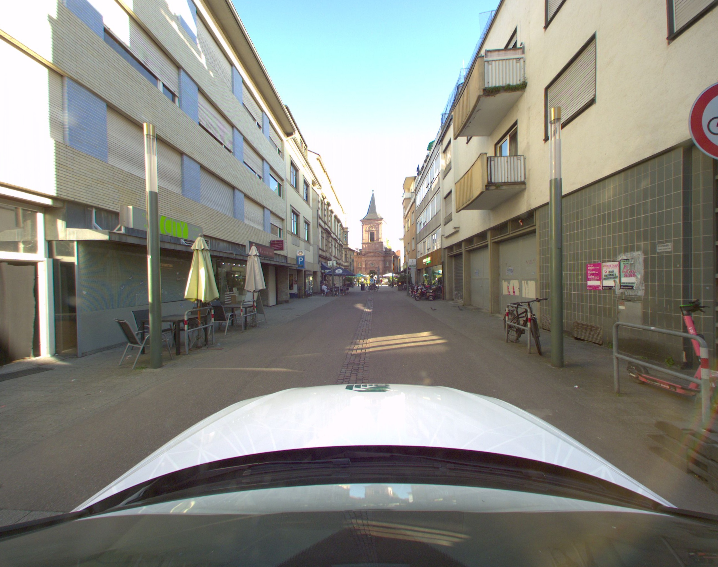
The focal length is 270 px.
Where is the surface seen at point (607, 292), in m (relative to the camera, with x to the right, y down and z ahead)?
(5.28, 0.23, 5.82)

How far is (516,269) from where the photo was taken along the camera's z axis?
34.1 feet

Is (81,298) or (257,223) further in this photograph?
(257,223)

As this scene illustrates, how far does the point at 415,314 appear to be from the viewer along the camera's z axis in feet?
40.2

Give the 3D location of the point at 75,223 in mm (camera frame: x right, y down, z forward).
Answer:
(-6154, -1230, 5733)

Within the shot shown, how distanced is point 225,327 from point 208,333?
2.51 meters

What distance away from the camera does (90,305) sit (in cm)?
588

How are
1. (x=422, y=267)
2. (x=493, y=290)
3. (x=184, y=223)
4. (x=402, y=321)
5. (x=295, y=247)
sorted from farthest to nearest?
(x=422, y=267)
(x=295, y=247)
(x=493, y=290)
(x=402, y=321)
(x=184, y=223)

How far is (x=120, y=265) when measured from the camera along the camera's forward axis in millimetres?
6660

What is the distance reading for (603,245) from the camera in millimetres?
5899

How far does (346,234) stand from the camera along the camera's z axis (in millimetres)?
57925

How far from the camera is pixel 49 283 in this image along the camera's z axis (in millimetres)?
5540

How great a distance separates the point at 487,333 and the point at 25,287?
415 inches

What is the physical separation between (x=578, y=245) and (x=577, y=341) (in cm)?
229

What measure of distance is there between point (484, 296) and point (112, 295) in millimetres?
13976

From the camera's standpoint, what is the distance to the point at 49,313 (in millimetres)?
5529

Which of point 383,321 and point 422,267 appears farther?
point 422,267

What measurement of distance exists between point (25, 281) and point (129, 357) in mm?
2503

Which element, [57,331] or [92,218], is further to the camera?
[92,218]

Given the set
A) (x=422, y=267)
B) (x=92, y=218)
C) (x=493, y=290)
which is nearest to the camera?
(x=92, y=218)

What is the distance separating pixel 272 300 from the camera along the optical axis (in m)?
18.6

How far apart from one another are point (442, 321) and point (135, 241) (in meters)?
9.52

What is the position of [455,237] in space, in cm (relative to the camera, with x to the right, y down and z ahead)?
(560, -272, 1650)
